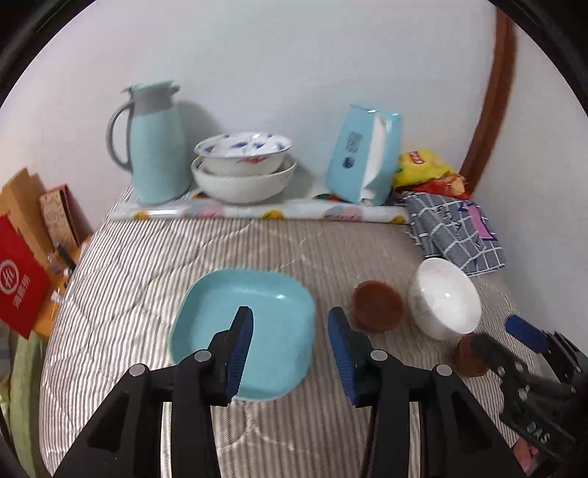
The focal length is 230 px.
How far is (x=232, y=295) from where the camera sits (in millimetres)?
262

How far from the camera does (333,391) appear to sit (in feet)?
0.688

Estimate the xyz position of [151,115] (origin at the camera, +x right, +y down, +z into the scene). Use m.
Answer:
(-0.237, -0.240, 0.277)

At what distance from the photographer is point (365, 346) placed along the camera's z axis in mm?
83

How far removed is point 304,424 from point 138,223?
41.4 cm

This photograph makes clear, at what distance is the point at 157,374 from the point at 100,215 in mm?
725

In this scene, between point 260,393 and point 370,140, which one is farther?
point 370,140

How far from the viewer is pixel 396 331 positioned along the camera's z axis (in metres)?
0.266

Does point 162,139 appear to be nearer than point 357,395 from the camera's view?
No

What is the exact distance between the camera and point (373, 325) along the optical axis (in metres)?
0.242

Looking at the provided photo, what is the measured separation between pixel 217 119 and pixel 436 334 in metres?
0.557

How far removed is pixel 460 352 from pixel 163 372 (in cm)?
32.0

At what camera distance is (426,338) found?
25.9cm

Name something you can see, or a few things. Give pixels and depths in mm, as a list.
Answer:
- striped quilt (140,279): 276 mm
- turquoise plates (277,334): 238 mm

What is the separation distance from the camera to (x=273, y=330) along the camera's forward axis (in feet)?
0.792

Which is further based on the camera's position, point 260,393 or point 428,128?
point 428,128

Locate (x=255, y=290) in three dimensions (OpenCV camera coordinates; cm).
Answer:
(-4.2, 4.1, 26.4)

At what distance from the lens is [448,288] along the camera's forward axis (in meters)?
0.278
